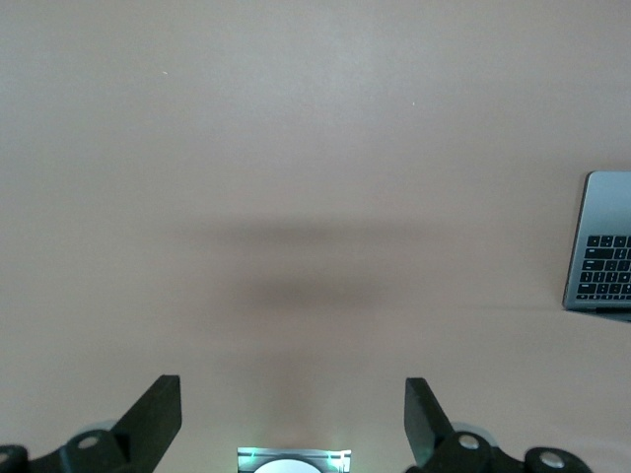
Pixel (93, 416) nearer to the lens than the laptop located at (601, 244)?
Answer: No
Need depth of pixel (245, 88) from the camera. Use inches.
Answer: 19.7 inches
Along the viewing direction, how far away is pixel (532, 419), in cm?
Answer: 63.0 centimetres
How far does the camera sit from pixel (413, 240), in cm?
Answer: 55.4 centimetres
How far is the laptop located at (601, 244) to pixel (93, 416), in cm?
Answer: 84.4 centimetres
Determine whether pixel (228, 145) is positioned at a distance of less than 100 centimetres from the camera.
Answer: Yes
